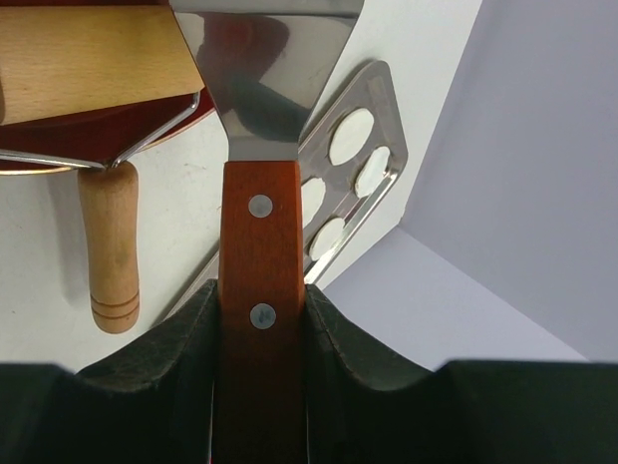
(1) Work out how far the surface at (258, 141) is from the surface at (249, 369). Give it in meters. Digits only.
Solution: 0.068
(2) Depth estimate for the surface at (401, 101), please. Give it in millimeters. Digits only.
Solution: 498
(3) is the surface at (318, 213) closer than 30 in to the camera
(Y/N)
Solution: Y.
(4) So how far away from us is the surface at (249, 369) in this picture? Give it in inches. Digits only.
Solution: 4.2
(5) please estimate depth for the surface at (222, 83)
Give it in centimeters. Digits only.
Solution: 12.4
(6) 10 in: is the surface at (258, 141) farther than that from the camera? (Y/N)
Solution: N.
